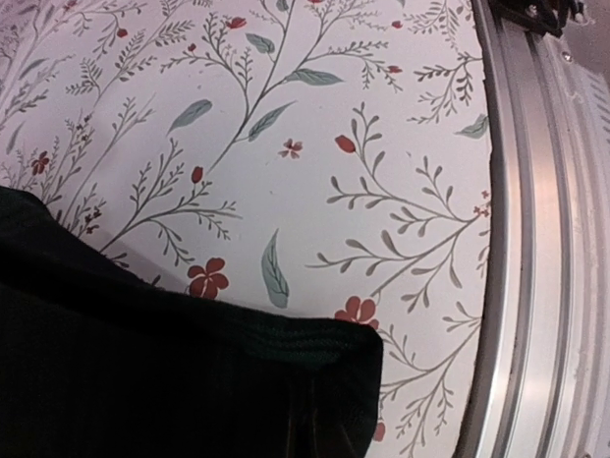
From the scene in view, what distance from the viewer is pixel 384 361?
12.6 cm

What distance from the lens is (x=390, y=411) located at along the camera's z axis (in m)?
0.120

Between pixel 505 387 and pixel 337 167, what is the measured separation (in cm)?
12.9

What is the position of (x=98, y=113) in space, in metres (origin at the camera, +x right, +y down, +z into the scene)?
(-0.115, -0.064, 0.155)

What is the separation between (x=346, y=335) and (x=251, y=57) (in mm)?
150

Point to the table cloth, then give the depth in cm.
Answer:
(314, 178), 14.8 cm

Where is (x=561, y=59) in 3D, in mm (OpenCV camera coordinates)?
(203, -132, 186)

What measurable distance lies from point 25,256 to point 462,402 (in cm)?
20.5

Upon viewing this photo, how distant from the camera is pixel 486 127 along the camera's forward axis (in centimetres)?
16.2

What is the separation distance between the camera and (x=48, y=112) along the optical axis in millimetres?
155

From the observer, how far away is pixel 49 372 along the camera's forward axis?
0.111m

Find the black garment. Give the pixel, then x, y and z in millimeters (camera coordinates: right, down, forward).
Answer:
[167, 385], at (-56, 64, 119)

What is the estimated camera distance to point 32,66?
166mm

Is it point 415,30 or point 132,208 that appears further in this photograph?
point 415,30

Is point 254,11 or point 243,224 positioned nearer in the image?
point 243,224

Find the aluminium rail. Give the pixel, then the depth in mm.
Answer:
[525, 286], 137 mm

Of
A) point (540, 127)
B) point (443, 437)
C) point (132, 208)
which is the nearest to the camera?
point (443, 437)

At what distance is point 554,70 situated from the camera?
0.182m

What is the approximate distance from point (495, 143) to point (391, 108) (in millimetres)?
62

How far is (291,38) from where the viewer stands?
173 millimetres
